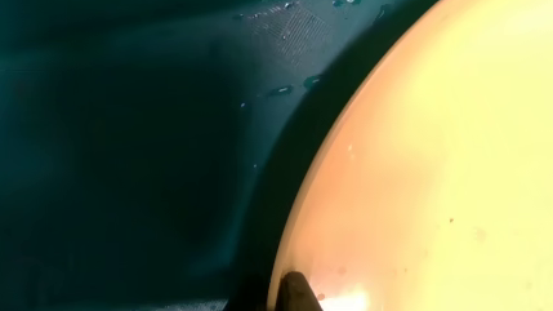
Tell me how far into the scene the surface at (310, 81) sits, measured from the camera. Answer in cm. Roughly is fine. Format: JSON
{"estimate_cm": 9}
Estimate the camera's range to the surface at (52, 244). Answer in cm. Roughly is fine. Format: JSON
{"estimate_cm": 9}
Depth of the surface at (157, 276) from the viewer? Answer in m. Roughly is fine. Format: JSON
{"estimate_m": 0.10}
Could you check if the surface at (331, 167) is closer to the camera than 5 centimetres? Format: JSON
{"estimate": false}
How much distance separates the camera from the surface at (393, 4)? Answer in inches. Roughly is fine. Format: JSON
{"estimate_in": 4}
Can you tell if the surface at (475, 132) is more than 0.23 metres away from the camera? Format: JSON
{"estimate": false}
